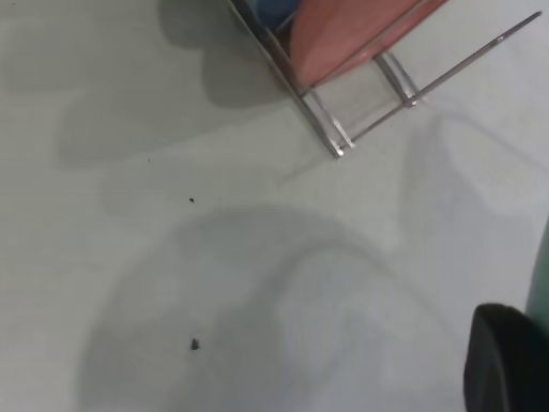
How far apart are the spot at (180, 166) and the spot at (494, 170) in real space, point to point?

23.6 cm

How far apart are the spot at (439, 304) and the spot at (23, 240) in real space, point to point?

22.3 cm

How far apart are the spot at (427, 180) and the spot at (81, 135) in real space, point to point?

21.0 cm

